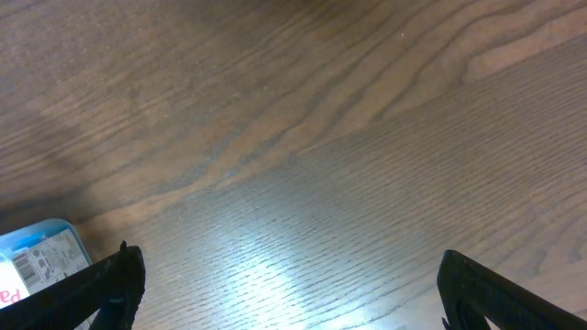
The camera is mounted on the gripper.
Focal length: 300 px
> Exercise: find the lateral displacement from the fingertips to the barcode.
left by 7.4 inches
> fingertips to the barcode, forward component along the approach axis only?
3.4 inches
